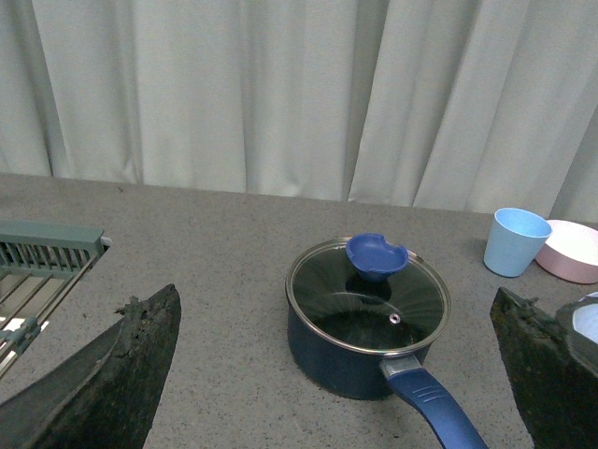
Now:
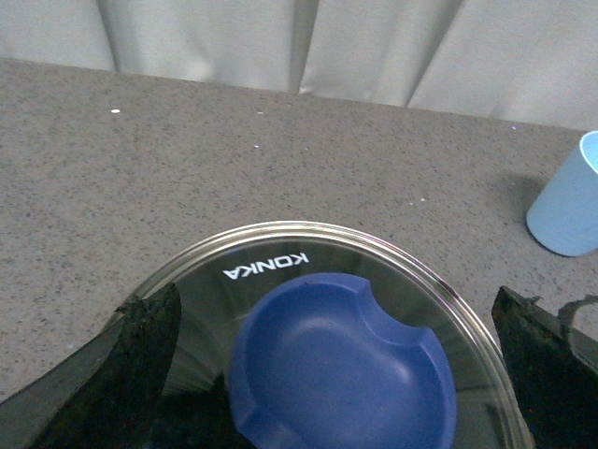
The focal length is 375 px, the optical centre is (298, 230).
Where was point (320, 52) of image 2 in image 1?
[359, 179]
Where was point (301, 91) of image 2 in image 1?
[349, 200]
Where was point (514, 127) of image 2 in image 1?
[479, 216]
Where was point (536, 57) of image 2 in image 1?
[481, 176]
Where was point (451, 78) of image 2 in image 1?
[434, 189]
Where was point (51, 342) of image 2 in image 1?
[245, 301]
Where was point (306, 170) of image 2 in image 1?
hidden
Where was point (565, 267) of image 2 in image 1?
[507, 282]
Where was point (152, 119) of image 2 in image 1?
[270, 214]
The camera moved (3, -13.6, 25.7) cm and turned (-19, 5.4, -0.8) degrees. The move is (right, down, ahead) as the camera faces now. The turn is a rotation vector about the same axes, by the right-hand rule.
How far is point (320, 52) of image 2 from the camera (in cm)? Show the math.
Same point in image 1: (359, 179)
Lens distortion: small
With the camera's turn undone = (359, 179) rotated by (19, -5.4, 0.8) degrees = (329, 43)
Disparity in x = 329 − 320 = 9 px, too small to triangulate
Depth by eye ≈ 36.0 cm
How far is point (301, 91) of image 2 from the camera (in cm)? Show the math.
Same point in image 1: (349, 200)
Lens distortion: small
With the camera's turn undone = (349, 200) rotated by (19, -5.4, 0.8) degrees = (317, 68)
Disparity in y = 68 − 91 = -23 px
Pixels from centre = 68 − 230 = -162 px
Depth = (focal length × move down − pixels from centre × move ahead) ÷ disparity = (375 × (-13.6) − (-162) × 25.7) ÷ (-23) = (-5100 − (-4163.4)) ÷ (-23) = -936.6 ÷ (-23) = 40.7 cm
